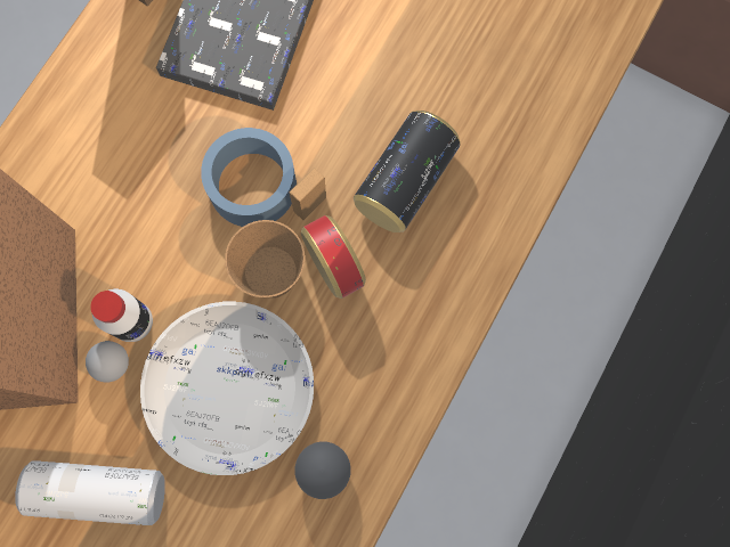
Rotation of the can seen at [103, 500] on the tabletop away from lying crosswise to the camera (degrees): 4°
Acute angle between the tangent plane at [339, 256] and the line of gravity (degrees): 73°
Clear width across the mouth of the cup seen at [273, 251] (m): 0.078 m
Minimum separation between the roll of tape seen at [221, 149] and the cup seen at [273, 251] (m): 0.015 m
